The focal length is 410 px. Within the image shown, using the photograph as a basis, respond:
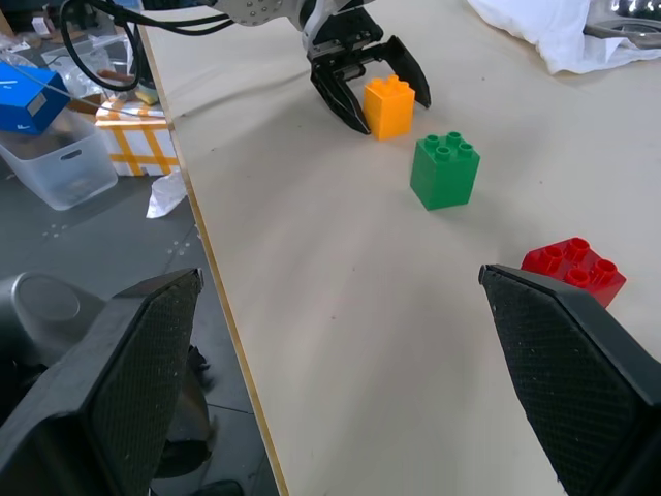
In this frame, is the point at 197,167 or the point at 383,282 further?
the point at 197,167

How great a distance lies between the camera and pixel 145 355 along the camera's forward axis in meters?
0.069

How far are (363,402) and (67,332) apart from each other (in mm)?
317

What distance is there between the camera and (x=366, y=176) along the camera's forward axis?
30.8cm

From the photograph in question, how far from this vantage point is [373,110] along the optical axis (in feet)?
1.108

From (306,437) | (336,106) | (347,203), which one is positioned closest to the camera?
(306,437)

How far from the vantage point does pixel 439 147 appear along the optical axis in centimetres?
25.8

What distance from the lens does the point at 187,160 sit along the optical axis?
330 mm

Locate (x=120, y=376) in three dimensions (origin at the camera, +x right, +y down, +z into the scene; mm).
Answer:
(-31, 20, 61)

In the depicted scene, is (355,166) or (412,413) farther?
(355,166)

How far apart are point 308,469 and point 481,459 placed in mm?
69

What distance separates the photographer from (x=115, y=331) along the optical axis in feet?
0.219

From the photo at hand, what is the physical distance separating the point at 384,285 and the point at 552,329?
157 millimetres

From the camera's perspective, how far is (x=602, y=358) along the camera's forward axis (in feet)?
0.203

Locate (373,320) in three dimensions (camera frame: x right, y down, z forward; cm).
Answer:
(2.5, 4.0, 21.4)

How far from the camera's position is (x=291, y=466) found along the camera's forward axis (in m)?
0.164

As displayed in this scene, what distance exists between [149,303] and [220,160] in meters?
0.271

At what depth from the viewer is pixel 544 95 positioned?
0.399 m

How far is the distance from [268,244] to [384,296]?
0.267ft

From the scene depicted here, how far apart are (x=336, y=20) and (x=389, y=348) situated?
292mm

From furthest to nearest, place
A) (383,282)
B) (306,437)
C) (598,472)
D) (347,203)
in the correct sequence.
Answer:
(347,203) > (383,282) > (306,437) > (598,472)

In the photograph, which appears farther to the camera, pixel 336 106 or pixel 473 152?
pixel 336 106

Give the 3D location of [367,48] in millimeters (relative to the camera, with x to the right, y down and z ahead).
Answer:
(40, -183, 381)
